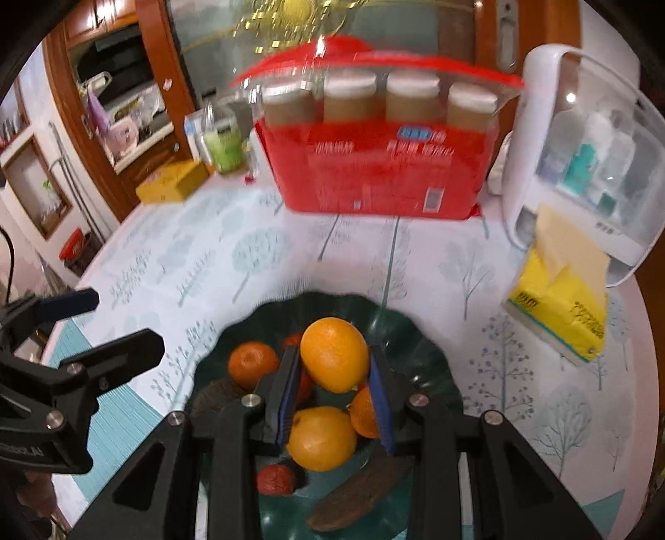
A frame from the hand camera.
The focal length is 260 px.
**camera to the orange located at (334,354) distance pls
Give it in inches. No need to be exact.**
roughly 4 in

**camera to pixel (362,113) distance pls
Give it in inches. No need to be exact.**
roughly 9 in

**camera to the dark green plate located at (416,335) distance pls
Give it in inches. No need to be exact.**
roughly 8 in

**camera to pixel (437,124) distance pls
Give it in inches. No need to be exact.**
roughly 8 in

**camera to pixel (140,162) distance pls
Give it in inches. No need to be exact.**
roughly 38 in

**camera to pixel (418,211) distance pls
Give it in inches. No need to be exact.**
roughly 13 in

